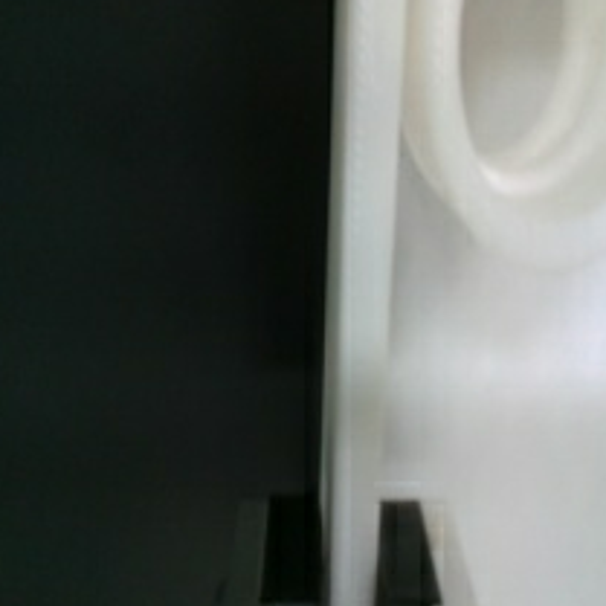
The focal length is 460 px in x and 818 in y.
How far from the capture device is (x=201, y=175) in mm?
92

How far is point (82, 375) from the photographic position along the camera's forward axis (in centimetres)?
9.9

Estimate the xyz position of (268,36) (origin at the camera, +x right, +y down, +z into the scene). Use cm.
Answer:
(-0.7, -2.9, 8.7)

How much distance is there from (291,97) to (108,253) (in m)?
0.04

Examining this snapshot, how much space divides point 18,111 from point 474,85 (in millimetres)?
88

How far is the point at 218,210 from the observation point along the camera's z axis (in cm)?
9.3

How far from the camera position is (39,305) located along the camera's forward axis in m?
0.10

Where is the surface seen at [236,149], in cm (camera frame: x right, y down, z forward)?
(-1.3, -1.7, 9.1)

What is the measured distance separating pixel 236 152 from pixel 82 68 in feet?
0.10

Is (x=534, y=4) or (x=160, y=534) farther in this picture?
(x=160, y=534)

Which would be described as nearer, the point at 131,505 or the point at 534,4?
the point at 534,4

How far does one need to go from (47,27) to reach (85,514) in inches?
2.32

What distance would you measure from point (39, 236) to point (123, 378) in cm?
2.3

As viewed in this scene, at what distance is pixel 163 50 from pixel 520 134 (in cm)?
6.9

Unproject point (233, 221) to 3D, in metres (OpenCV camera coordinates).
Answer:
(-0.014, -0.009, 0.093)

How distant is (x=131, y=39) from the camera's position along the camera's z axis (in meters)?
0.09

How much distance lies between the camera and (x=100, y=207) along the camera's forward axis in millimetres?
93

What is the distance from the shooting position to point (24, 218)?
9.3cm

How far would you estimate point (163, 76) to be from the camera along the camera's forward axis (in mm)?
89

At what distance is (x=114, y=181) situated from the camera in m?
0.09
